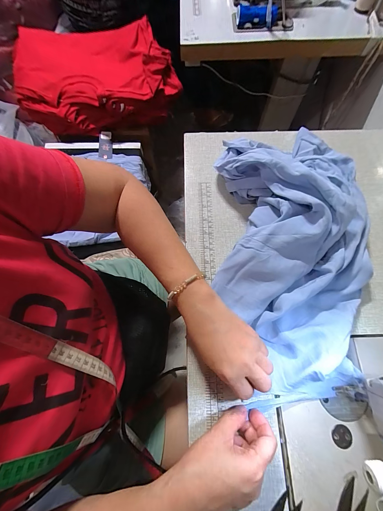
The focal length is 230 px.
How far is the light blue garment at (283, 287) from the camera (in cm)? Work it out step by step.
Endpoints: (301, 128), (322, 398)
True size ≈ 37.9 cm
Size in pixels = √((322 − 301)² + (398 − 128)²) = 271 px
Depth = focal length × true size / size in pixels = 230 × 37.9 / 271 = 32.2 cm
